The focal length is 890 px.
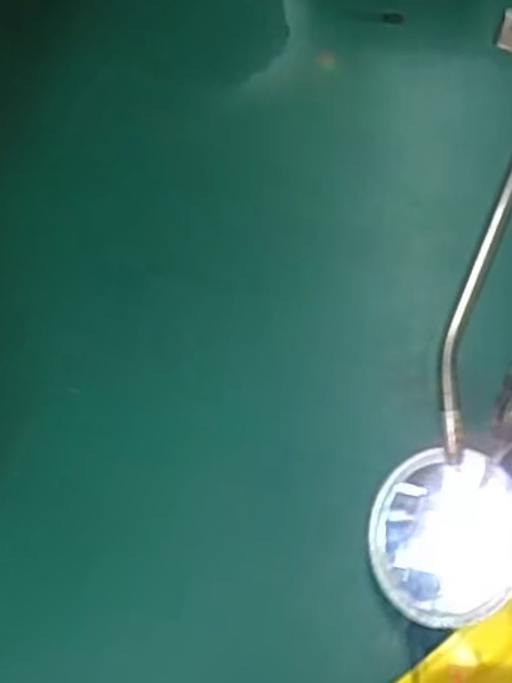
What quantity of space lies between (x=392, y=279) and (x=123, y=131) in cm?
16.4

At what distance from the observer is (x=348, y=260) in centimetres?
48.6

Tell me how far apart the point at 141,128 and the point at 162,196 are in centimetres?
3.6

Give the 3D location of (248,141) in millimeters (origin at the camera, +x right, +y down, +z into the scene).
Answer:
(-3, -102, 451)

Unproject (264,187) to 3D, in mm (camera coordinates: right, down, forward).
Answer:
(5, -81, 467)

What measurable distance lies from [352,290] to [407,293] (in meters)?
0.032

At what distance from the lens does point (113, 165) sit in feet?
1.504

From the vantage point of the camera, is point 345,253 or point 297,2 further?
point 345,253

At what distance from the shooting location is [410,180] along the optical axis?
1.498 ft

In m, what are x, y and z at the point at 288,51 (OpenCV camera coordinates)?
(0.016, -0.137, 0.413)

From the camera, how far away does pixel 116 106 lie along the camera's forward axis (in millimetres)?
448

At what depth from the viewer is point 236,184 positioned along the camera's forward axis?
0.465 m

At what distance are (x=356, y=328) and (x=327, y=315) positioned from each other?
0.062 feet

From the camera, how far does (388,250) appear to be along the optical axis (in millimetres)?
482

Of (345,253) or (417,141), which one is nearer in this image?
(417,141)

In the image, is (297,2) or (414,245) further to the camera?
(414,245)

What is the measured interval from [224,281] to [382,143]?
11.4 centimetres

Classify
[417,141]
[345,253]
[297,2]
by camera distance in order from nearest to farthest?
[297,2], [417,141], [345,253]

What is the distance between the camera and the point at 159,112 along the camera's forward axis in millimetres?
449

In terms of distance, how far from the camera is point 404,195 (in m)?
0.463

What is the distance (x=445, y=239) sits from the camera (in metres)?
0.477

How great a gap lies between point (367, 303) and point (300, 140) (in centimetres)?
10.2

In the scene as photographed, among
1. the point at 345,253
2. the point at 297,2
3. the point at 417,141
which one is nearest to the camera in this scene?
the point at 297,2
